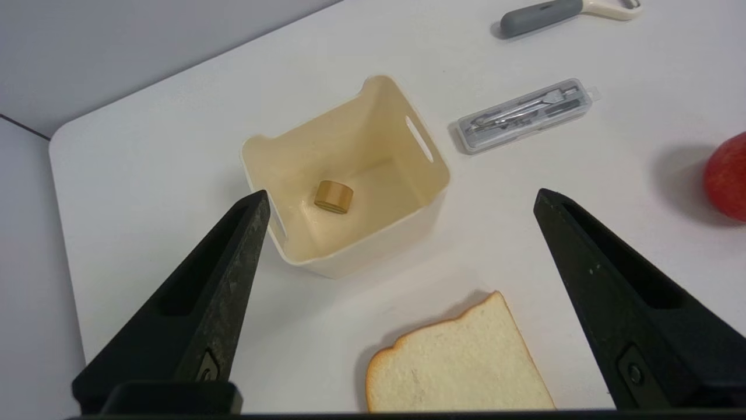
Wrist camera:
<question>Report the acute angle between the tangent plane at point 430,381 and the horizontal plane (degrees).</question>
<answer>2°</answer>
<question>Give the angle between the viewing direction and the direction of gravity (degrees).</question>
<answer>19°</answer>
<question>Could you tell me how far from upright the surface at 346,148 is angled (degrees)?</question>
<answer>2°</answer>
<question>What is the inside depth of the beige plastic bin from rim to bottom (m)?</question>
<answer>0.116 meters</answer>
